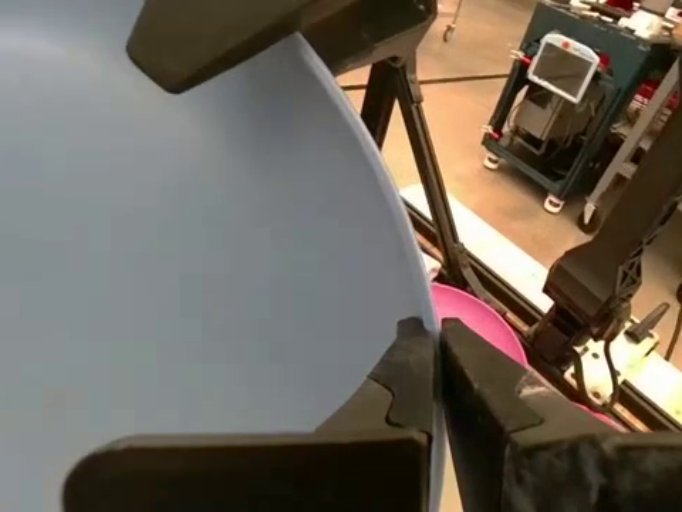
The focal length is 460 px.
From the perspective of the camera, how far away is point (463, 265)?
608mm

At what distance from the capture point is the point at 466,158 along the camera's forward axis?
8.893 feet

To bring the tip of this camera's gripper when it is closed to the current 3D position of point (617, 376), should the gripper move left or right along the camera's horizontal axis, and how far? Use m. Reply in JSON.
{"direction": "right", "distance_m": 0.307}

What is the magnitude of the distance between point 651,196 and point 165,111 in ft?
1.267

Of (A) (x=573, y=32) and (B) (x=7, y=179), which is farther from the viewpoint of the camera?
(A) (x=573, y=32)

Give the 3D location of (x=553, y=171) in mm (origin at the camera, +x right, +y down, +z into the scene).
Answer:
(1235, -491, 2546)

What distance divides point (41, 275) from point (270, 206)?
8.0cm

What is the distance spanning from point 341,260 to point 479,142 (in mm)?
2998

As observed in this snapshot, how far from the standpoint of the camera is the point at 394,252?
0.376ft

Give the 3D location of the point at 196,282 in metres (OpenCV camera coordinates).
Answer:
(-0.043, 0.008, 0.142)

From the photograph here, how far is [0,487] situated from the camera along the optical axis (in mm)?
157

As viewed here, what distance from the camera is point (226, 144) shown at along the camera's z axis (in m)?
0.130

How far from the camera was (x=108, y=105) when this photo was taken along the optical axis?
0.136 metres

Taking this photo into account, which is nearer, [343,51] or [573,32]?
[343,51]

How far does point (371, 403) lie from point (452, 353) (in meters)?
0.025

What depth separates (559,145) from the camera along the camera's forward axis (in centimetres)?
252.9

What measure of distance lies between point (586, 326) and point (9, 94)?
1.605 ft

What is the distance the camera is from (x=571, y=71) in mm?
2096

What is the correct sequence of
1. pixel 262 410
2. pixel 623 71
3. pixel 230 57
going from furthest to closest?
pixel 623 71
pixel 262 410
pixel 230 57

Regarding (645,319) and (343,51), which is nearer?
(343,51)

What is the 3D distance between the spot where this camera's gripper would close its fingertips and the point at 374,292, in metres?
0.020

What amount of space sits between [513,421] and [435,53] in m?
4.157

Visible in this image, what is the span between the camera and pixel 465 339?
0.090 meters

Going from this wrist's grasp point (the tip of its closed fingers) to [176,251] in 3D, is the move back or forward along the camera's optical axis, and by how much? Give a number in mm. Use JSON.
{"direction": "forward", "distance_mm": 34}

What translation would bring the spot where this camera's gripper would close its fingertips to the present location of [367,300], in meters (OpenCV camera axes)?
(-0.014, -0.007, 0.014)

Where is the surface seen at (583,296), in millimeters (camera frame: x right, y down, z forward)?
(241, 40, 433)

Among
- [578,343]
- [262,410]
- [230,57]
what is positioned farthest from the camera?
[578,343]
